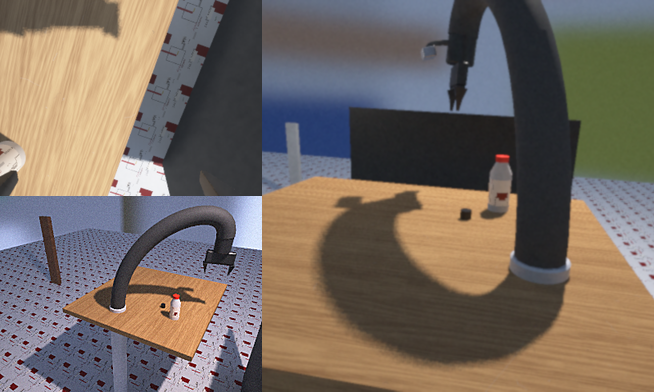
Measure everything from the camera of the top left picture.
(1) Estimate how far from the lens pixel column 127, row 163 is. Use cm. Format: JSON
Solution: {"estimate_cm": 114.8}
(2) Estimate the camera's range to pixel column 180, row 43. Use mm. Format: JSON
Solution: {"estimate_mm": 1044}
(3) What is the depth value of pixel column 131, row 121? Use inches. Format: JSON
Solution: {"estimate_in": 14.0}
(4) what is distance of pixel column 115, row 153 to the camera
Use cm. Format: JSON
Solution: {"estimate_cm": 36.5}
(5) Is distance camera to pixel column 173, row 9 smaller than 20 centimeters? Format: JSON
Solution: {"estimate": false}
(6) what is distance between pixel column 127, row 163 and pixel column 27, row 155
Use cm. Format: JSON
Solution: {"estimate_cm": 82.4}
